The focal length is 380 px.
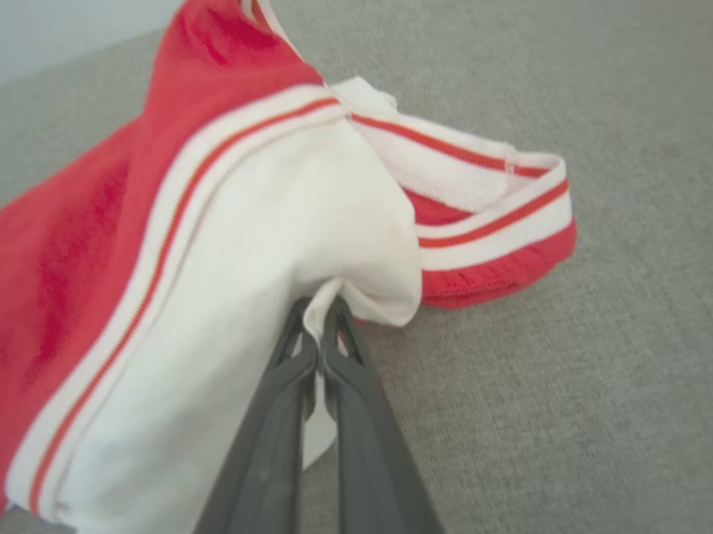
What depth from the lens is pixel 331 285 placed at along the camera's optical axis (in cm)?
9.6

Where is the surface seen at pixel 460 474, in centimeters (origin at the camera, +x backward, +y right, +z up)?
(-11.4, 3.3, -6.5)

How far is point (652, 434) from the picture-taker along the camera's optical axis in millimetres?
117

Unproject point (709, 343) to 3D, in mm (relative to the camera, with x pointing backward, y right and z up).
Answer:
(-129, 119, -26)

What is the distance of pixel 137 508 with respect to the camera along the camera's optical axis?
0.291ft

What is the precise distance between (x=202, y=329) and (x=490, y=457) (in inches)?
3.75

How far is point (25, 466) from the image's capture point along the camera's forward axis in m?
0.09

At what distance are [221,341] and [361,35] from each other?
0.20 m

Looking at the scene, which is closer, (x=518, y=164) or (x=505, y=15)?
(x=518, y=164)

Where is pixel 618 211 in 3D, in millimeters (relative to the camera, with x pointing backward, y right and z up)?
(-153, 102, 21)

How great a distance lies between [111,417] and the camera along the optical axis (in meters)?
0.09

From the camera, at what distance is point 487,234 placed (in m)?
0.12

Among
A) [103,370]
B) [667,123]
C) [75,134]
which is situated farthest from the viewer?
[75,134]

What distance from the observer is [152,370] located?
0.297 feet

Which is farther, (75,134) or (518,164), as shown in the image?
(75,134)

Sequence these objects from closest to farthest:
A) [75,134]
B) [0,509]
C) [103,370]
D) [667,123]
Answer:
[103,370], [0,509], [667,123], [75,134]

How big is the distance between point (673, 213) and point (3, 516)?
0.27m

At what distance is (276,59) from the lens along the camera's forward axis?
12.5cm

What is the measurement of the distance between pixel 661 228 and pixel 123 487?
0.651ft

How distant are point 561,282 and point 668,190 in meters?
0.06

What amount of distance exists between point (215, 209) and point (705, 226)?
17.8cm

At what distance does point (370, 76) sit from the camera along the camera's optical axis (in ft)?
0.66

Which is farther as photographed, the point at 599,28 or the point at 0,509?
the point at 599,28
